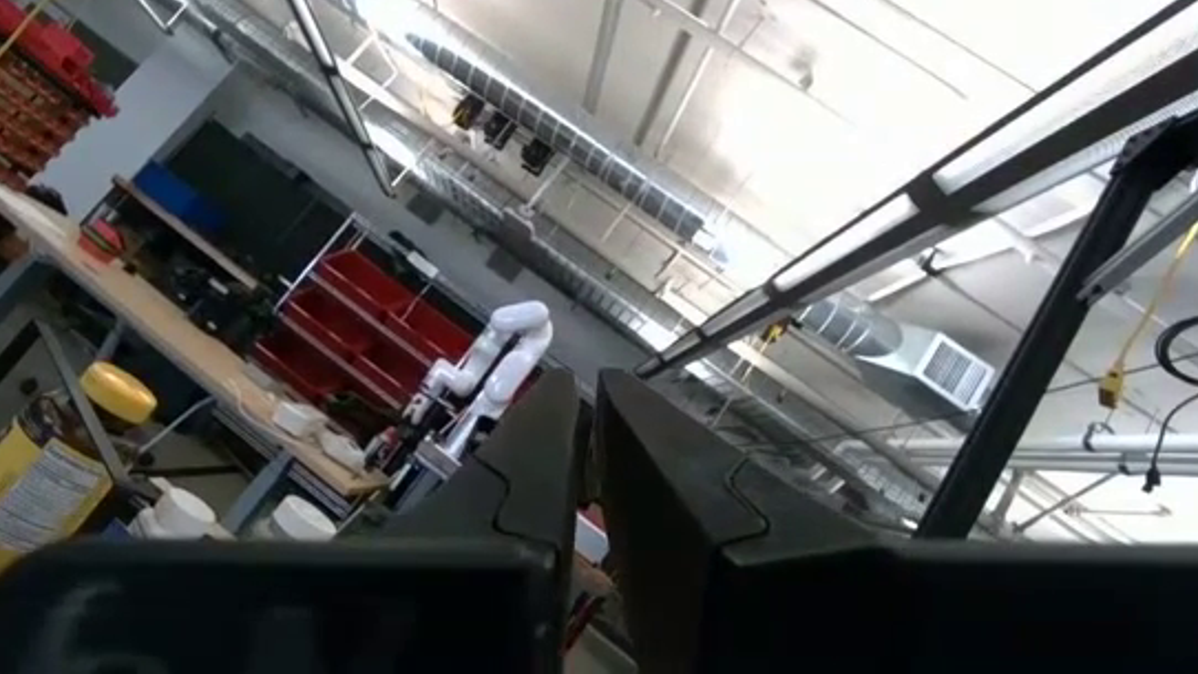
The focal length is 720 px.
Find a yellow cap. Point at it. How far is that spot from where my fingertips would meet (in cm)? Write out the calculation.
Where the fingertips would meet: pixel (593, 407), depth ~ 11.0 cm
Yellow cap: pixel (116, 390), depth ~ 45.8 cm
Ahead = object depth - fingertip depth = 45.8 - 11.0 = 34.8 cm
Right of the fingertips ~ -27.4 cm
Down from the fingertips ~ 5.0 cm
Total distance = sqrt(ahead**2 + right**2 + down**2) = sqrt(34.8**2 + (-27.4)**2 + 5.0**2) = 44.6 cm
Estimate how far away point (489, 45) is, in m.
4.34
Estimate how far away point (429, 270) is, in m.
4.96
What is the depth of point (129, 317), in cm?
235.0
